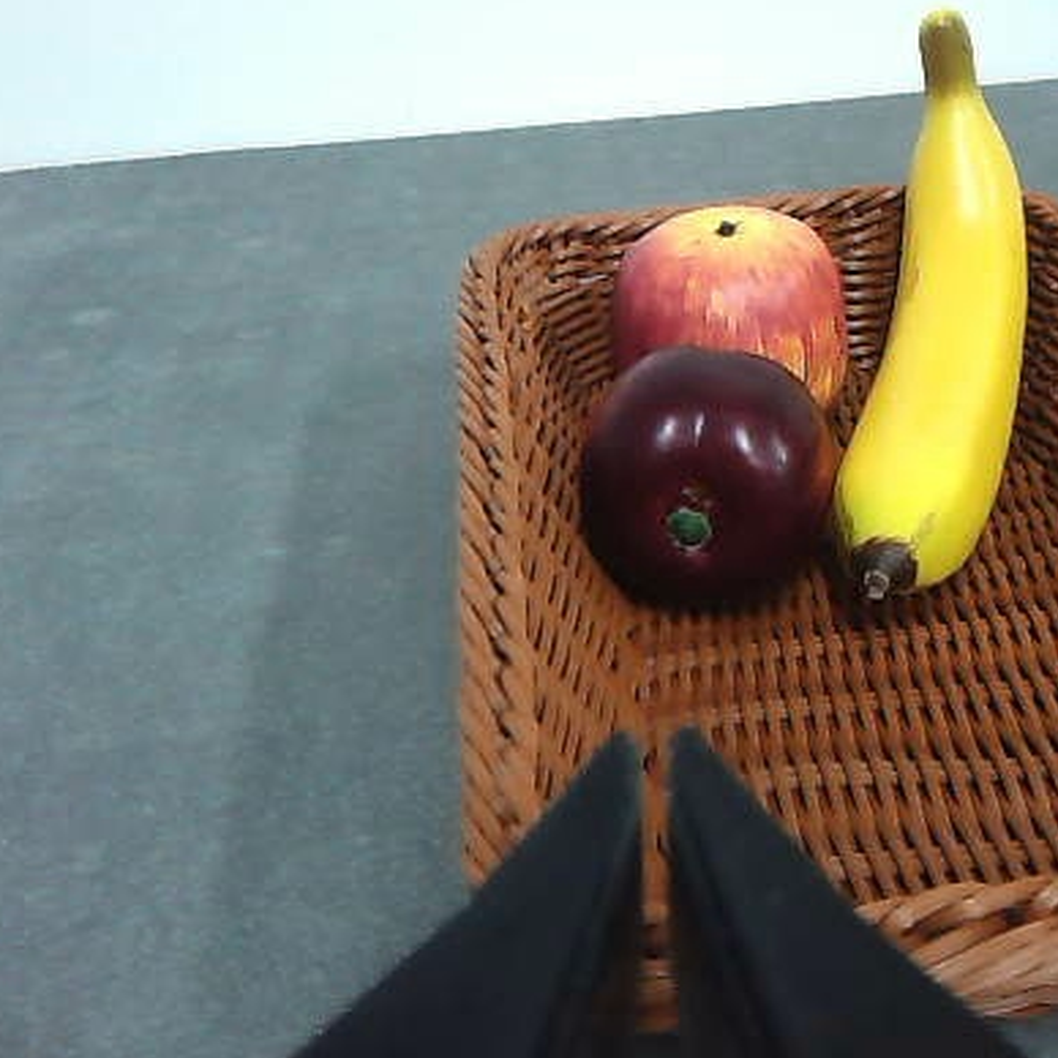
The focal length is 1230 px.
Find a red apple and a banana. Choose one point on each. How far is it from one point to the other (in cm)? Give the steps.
Red apple: pixel (729, 276), depth ~ 34.1 cm
Banana: pixel (917, 484), depth ~ 29.1 cm
Difference in the image plane ~ 7.0 cm
Depth difference = 34.1 - 29.1 = 5.0 cm
Total distance = sqrt(difference in the image plane**2 + depth difference**2) = sqrt(7.0**2 + 5.0**2) = 8.6 cm
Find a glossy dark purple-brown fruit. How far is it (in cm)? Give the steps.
Pixel: (710, 443)
Edges: (693, 603), (721, 351)
Span in the image = sqrt((721 - 693)**2 + (603 - 351)**2) = 254 px
Real span ~ 6.2 cm
Distance from the camera = focal length * real span / span in the image = 1230 * 6.2 / 254 = 30.0 cm
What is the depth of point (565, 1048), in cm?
7.8
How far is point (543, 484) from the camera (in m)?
0.299
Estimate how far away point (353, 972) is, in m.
0.244
